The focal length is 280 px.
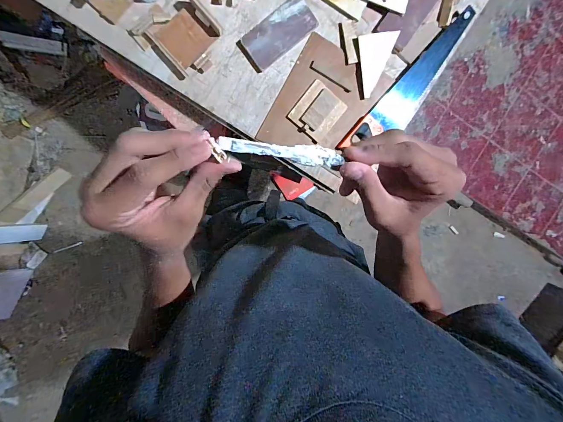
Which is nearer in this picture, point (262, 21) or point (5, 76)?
point (262, 21)

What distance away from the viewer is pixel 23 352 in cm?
160.1

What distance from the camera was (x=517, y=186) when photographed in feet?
5.035

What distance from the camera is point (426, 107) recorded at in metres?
1.403

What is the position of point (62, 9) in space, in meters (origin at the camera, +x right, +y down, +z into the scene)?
(-0.518, -0.478, 0.666)

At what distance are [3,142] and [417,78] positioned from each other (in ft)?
5.961

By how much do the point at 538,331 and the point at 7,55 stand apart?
3.196 m

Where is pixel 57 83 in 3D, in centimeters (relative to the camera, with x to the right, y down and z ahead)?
(-107.6, -61.3, 135.5)

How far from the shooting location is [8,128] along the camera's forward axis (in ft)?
4.397

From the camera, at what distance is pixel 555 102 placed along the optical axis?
1490 millimetres

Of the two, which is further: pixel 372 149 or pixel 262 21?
pixel 262 21

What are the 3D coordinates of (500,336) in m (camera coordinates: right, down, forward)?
(0.234, 0.134, 0.301)

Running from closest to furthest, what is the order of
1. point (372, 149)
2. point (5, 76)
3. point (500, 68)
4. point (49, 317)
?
point (372, 149), point (5, 76), point (500, 68), point (49, 317)

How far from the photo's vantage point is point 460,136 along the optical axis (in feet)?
4.814

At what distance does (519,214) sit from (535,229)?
161 millimetres

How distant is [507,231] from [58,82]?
8.261ft

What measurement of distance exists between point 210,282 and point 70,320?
1.900 meters

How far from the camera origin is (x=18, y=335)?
1574 mm

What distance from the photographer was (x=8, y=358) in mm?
1562

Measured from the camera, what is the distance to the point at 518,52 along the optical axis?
144.1 cm

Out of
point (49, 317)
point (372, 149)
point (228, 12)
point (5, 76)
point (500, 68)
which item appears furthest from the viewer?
point (49, 317)

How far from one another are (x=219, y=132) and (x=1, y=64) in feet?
4.149

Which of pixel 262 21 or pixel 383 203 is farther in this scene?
pixel 262 21
